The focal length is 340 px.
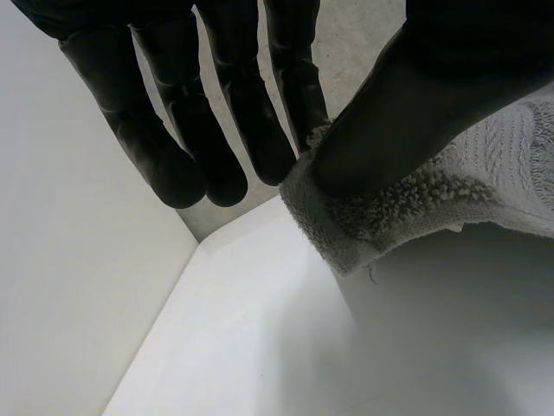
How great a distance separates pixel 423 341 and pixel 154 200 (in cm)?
55.0

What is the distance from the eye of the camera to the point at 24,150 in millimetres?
394

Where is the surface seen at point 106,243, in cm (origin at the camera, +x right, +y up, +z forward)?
(-22.5, -4.2, 44.3)

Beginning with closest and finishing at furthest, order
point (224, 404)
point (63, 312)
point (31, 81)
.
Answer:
point (224, 404)
point (63, 312)
point (31, 81)

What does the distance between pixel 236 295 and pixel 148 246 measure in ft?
0.768

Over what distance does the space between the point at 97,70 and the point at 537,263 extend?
22.0cm

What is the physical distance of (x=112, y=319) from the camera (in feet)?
1.263

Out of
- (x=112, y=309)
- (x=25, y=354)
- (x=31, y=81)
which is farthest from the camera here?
(x=31, y=81)

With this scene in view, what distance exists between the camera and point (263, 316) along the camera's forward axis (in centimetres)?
29.0

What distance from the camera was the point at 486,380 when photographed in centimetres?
14.1

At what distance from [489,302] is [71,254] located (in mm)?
400

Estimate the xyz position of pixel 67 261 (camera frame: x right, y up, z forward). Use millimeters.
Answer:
(-231, -55, 370)

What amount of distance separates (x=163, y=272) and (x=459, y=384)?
46.3 cm

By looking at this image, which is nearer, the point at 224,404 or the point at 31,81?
the point at 224,404

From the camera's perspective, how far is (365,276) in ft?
0.833

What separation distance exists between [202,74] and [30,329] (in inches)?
19.42

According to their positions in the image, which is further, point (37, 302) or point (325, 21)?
point (325, 21)

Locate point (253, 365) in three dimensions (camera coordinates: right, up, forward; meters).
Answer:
(-0.017, -0.109, 0.238)

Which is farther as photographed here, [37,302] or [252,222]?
[252,222]

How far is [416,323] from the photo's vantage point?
18.8 centimetres

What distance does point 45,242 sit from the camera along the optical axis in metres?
0.356

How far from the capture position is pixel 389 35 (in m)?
0.607

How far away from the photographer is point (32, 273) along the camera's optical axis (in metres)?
0.324
